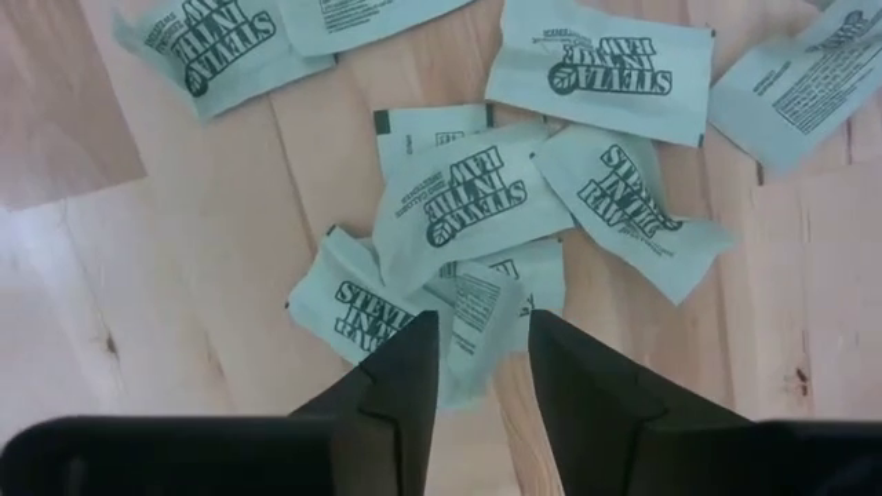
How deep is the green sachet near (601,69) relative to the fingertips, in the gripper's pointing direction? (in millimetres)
37
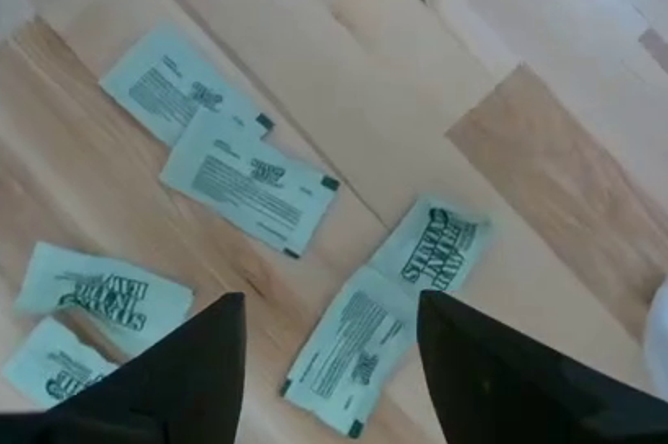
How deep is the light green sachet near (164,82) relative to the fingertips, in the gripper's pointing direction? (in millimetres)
119
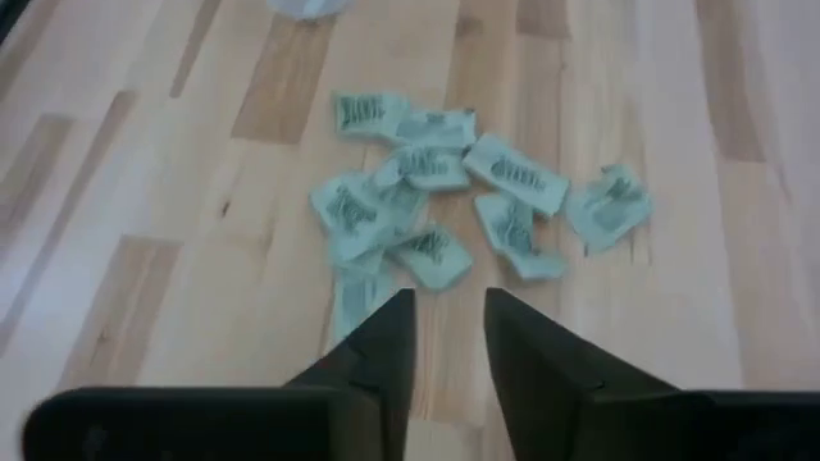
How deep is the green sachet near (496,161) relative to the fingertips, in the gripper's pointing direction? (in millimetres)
157
